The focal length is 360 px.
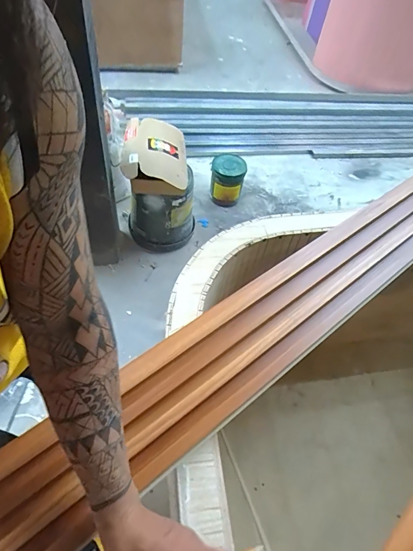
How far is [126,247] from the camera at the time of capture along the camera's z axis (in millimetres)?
1622

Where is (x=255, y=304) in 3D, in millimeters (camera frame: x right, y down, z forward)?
(92, 55, 678)

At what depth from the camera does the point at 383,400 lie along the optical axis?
1.227 meters

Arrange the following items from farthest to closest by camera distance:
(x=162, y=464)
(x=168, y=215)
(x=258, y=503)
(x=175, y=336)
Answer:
(x=168, y=215) → (x=258, y=503) → (x=175, y=336) → (x=162, y=464)

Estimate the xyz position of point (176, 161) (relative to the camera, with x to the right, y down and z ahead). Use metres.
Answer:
(-0.110, -0.423, 1.343)

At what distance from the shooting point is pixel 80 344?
1.241ft

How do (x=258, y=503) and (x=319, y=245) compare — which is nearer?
(x=319, y=245)

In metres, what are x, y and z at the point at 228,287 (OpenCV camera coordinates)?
(0.052, 0.028, 0.855)

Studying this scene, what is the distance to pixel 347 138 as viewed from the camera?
91.34 inches

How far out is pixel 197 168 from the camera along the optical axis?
1.940 meters

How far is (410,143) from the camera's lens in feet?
8.064

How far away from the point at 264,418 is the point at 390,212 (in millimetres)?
712

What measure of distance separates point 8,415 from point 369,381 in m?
1.234

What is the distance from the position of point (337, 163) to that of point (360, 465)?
5.644 feet

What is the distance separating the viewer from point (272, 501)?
40.47 inches

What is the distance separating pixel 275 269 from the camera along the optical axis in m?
0.732

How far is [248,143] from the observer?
7.286ft

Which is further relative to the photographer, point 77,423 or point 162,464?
point 162,464

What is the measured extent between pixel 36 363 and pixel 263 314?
1.340 ft

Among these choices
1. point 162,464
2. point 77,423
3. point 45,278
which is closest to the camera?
point 45,278

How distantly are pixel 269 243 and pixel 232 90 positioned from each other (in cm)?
194.1

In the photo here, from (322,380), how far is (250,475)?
1.338 feet

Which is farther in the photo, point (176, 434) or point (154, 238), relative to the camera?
point (154, 238)
